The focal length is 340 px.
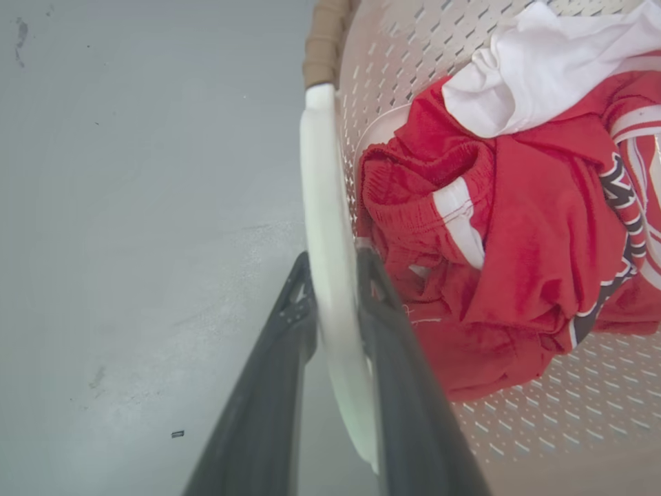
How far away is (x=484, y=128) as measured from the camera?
0.20 metres

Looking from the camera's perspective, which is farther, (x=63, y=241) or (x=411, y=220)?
(x=63, y=241)

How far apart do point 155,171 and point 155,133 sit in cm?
3.1

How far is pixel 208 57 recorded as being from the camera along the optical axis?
10.84 inches

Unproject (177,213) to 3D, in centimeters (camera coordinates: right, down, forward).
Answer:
(-12.4, -2.8, 27.7)

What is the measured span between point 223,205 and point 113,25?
0.18 m

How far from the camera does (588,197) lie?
19.6 centimetres

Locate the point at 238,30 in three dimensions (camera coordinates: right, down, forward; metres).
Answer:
(-0.076, -0.180, 0.273)

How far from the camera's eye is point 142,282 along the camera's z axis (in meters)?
0.28

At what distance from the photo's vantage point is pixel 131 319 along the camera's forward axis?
0.28 m

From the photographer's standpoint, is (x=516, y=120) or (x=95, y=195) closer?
(x=516, y=120)

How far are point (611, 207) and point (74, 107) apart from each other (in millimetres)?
420

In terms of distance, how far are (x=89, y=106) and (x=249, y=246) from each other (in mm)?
184

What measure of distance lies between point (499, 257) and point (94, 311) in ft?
1.00

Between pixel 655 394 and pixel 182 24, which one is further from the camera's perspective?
pixel 182 24

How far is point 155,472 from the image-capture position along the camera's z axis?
27.8 centimetres

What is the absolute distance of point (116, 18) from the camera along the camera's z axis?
27.8 centimetres

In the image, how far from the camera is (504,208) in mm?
192

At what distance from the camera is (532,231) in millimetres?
187

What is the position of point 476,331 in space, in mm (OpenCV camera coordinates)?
(96, 55, 217)

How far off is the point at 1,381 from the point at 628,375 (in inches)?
18.94
